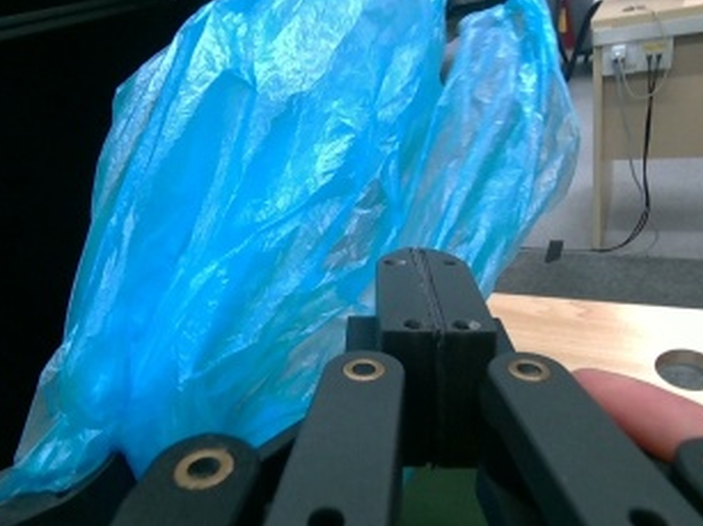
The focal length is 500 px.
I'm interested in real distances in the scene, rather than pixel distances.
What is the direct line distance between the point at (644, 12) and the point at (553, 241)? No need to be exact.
78 cm
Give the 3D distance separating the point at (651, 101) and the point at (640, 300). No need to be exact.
57 cm
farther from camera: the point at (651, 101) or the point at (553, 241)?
the point at (553, 241)
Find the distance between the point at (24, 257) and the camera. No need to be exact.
107 cm
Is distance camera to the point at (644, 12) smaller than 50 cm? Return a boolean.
false
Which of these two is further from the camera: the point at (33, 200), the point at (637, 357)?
the point at (33, 200)
